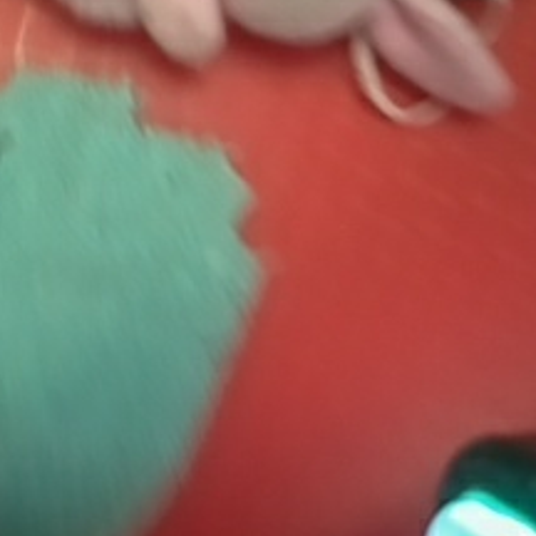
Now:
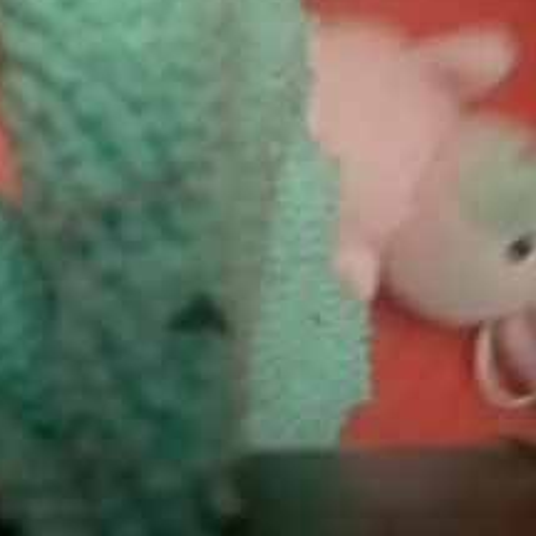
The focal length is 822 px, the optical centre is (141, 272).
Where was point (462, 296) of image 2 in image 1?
[309, 1]
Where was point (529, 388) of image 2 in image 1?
[425, 90]
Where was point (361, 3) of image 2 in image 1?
out of view
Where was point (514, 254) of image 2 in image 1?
out of view
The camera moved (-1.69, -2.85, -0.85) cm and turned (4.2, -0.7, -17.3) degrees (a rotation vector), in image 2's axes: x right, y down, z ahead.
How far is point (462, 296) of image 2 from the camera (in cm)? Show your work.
Match in image 1: (309, 1)
Lens distortion: small
With the camera's turn undone = (309, 1) rotated by (-4.2, 0.7, 17.3) degrees = (379, 127)
Parallax in y = 127 − 296 = -169 px
Pixels from centre = 127 − 272 = -145 px
Depth = (focal length × move down − pixels from centre × move ahead) ÷ parallax = (822 × (-2.85) − (-145) × (-0.85)) ÷ (-169) = (-2342.7 − 123.25) ÷ (-169) = -2465.95 ÷ (-169) = 14.6 cm
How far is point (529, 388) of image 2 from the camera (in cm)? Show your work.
Match in image 1: (425, 90)
Lens distortion: too large to triangulate
Depth by eye ≈ 16.7 cm
